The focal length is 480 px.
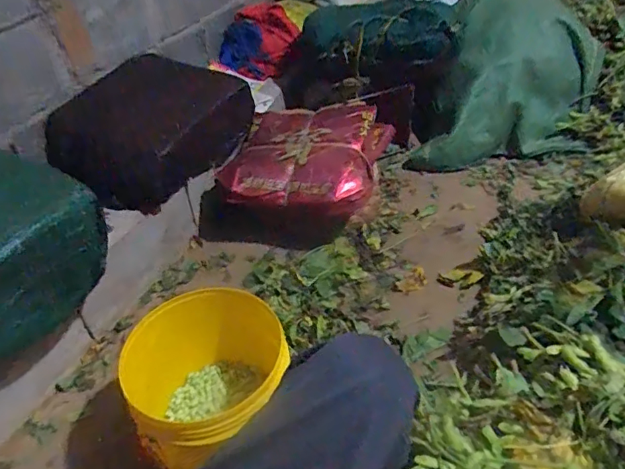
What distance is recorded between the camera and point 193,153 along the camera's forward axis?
1240mm

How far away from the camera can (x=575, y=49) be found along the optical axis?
4.928 feet

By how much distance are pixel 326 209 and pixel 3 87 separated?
0.746 meters

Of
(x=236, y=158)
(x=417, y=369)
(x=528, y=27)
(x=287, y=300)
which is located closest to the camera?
(x=417, y=369)

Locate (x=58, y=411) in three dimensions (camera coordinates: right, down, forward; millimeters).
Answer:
(-533, 372, 1015)

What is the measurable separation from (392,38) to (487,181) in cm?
52.0

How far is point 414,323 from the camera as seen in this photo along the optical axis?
109.1cm

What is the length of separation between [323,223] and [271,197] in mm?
149

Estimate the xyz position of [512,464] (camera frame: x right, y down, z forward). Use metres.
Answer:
(0.187, 0.215, 0.452)

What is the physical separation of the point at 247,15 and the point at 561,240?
3.781ft

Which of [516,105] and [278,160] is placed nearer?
[278,160]

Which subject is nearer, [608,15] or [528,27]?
[528,27]

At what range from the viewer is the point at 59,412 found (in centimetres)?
101.4

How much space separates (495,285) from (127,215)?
34.42 inches

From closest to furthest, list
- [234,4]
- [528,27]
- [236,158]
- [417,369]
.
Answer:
[417,369] < [236,158] < [528,27] < [234,4]

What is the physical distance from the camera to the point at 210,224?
1.259 meters

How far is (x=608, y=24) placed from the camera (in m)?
1.592

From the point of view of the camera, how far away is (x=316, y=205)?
1.194 metres

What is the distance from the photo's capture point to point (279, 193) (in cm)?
119.1

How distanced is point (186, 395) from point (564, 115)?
1388 mm

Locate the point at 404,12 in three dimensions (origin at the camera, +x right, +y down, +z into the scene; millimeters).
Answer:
(271, -649, 1416)

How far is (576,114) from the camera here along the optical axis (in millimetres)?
1542

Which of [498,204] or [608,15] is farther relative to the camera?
[608,15]
